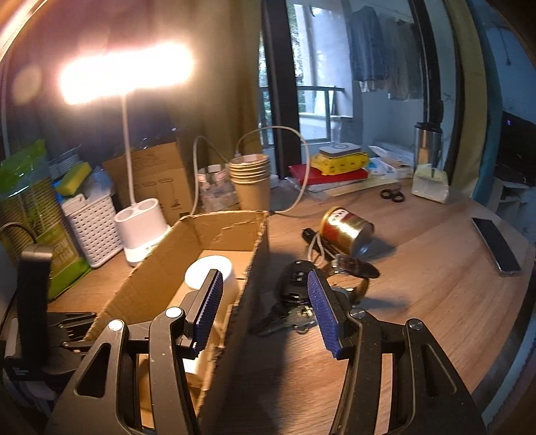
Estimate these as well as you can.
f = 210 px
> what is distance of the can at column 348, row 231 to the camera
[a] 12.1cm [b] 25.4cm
[b] 25.4cm
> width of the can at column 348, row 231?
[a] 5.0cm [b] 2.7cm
[a] 5.0cm
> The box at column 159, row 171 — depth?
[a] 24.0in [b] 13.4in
[b] 13.4in
